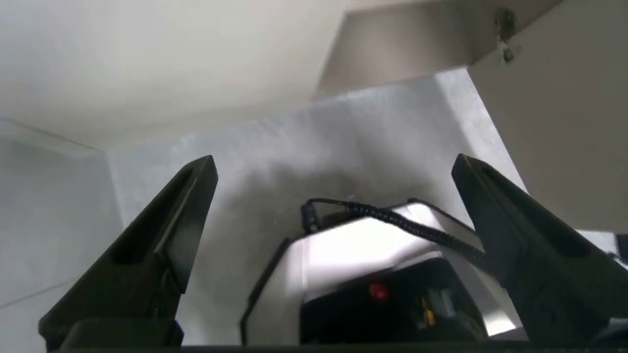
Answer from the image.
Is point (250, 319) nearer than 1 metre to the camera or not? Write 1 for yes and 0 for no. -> 1
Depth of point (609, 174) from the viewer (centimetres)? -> Roughly 53.1 centimetres
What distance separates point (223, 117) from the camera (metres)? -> Roughly 0.514 metres
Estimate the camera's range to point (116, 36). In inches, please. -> Roughly 9.3 inches
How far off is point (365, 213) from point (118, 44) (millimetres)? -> Roughly 389 millimetres
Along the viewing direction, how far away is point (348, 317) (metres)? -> Roughly 0.500 metres
